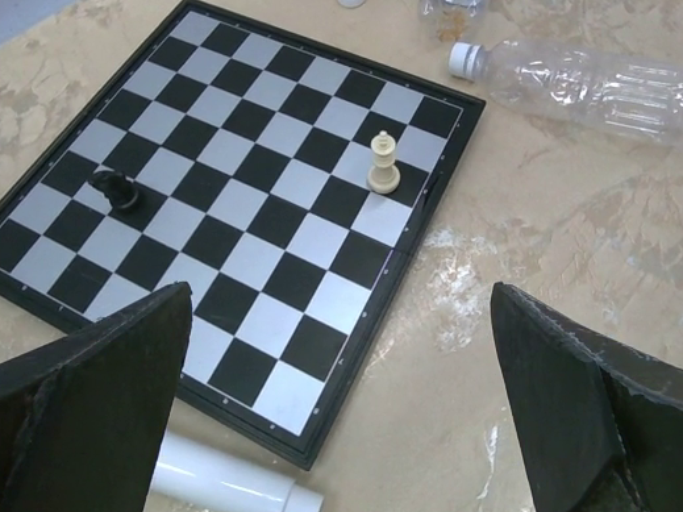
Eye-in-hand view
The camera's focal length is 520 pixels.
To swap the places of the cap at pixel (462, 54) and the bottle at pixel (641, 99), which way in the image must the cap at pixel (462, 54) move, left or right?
right
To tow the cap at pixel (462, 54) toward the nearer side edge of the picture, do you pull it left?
no
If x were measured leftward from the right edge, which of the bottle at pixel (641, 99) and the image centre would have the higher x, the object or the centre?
the centre
